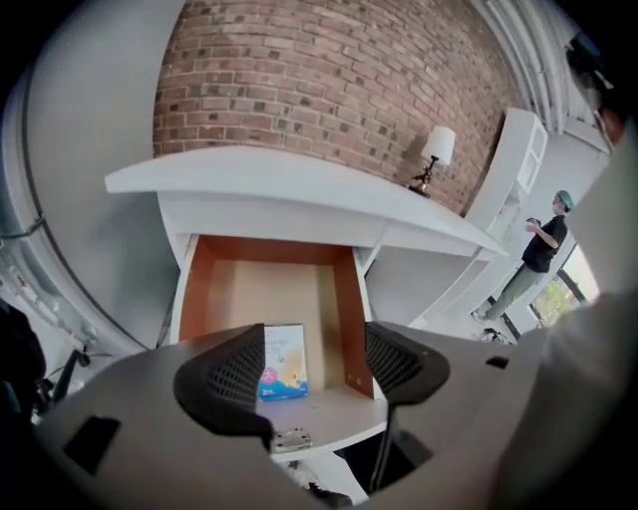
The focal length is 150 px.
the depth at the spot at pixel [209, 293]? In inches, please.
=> 11.5in.
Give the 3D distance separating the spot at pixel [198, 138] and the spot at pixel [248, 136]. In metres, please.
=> 0.210m.
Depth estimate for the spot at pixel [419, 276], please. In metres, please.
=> 0.653m.
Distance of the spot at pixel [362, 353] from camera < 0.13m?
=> Nope.
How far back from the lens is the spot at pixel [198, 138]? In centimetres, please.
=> 41.5cm.
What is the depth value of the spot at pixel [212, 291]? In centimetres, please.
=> 29.8cm.
